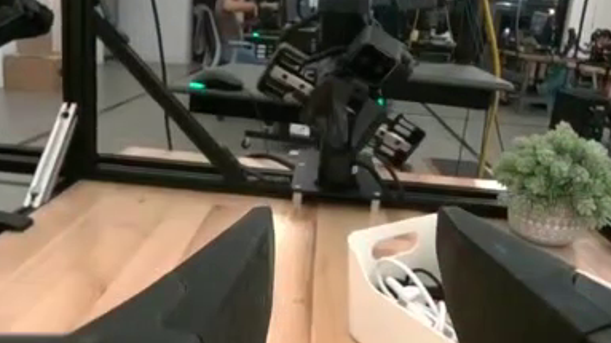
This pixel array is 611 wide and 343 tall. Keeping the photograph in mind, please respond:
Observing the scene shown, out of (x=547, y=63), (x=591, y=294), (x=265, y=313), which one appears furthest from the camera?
(x=547, y=63)

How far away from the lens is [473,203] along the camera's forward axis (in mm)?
723

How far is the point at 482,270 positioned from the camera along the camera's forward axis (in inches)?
3.33

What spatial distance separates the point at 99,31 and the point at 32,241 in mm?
291

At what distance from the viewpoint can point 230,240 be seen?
0.284 ft

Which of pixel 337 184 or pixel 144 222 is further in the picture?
pixel 337 184

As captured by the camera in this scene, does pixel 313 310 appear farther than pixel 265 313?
Yes

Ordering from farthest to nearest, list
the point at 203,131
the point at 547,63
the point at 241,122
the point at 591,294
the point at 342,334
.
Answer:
1. the point at 547,63
2. the point at 241,122
3. the point at 203,131
4. the point at 342,334
5. the point at 591,294

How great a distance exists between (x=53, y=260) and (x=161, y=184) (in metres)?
0.240

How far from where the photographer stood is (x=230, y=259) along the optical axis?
79 mm

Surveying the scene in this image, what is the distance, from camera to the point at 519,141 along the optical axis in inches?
25.28

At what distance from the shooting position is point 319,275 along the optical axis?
0.527 meters

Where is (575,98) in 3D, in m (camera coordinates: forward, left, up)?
(4.547, -2.432, 0.664)

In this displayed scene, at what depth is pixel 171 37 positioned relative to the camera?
218.59 inches

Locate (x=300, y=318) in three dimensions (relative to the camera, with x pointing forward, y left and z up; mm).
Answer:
(452, 4, -125)

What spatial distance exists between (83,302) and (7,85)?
18.716 feet

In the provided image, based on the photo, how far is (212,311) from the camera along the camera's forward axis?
6.3 centimetres

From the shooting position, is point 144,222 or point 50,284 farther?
point 144,222

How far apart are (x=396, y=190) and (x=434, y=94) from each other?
0.448 m

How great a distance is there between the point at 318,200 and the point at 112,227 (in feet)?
0.897

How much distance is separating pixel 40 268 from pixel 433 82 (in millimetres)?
858

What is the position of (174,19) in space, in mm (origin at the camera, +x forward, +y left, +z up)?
(5533, 1427, 1657)

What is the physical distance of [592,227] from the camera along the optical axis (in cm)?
59.5
